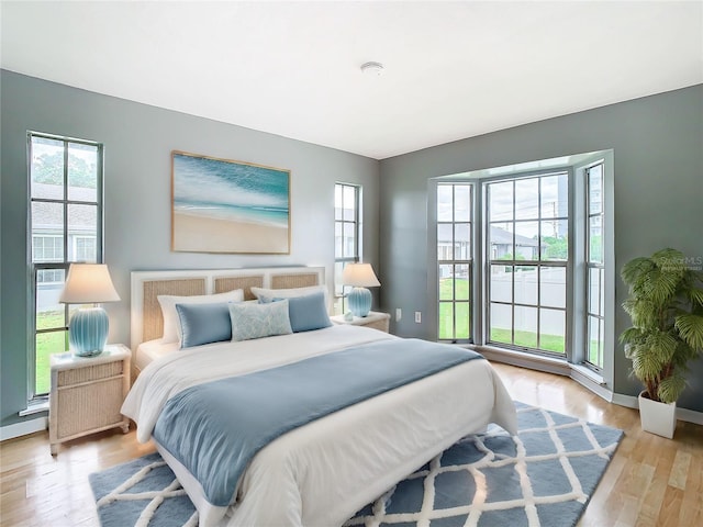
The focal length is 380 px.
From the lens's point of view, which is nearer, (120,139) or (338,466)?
(338,466)

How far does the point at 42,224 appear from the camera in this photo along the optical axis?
9.12ft

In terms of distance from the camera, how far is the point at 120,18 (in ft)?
6.65

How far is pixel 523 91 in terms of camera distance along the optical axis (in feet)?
9.77

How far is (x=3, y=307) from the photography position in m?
2.59

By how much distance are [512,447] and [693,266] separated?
195 centimetres

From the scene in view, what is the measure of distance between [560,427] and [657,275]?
1.29 m

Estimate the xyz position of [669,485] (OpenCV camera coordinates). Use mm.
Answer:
(1773, 1240, 2111)

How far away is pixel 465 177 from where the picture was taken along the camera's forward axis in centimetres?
452

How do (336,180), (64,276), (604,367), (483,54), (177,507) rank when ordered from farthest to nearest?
1. (336,180)
2. (604,367)
3. (64,276)
4. (483,54)
5. (177,507)

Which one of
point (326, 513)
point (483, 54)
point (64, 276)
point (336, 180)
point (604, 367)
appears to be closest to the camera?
point (326, 513)

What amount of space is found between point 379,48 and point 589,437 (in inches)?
116

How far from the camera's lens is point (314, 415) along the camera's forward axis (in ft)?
5.60

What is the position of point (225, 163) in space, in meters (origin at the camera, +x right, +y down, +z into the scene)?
(-1.22, -0.97, 3.66)

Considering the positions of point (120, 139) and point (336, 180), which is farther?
point (336, 180)

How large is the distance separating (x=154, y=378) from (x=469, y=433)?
202 centimetres

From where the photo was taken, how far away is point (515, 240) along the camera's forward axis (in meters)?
4.39

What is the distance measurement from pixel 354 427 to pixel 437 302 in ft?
10.3

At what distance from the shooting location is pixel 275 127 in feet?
12.5

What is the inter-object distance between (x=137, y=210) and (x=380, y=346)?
2.28 metres

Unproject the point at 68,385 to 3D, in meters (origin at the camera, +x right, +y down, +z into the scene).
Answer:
(-1.87, 0.81, 2.50)

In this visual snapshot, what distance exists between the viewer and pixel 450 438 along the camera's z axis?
2258 millimetres

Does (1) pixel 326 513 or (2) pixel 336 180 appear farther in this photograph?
(2) pixel 336 180
